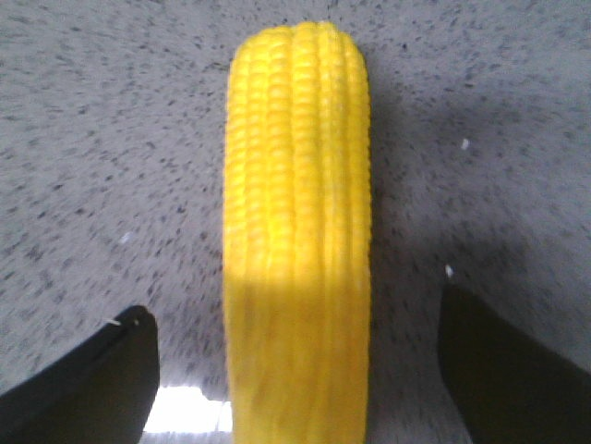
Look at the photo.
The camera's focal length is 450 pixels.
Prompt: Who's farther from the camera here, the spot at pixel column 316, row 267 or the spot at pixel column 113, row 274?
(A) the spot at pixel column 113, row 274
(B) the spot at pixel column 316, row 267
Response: A

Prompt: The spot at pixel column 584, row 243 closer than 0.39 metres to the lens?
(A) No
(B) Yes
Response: B

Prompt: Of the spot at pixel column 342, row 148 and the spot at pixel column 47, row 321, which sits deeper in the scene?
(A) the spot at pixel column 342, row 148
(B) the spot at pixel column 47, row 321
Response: B

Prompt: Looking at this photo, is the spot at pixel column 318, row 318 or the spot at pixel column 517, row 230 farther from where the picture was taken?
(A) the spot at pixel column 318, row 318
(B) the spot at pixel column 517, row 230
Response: B

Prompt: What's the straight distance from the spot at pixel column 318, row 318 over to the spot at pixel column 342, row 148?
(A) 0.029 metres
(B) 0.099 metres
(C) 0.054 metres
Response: C

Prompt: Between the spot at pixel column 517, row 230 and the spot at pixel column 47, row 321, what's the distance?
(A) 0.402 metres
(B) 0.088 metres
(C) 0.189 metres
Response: C

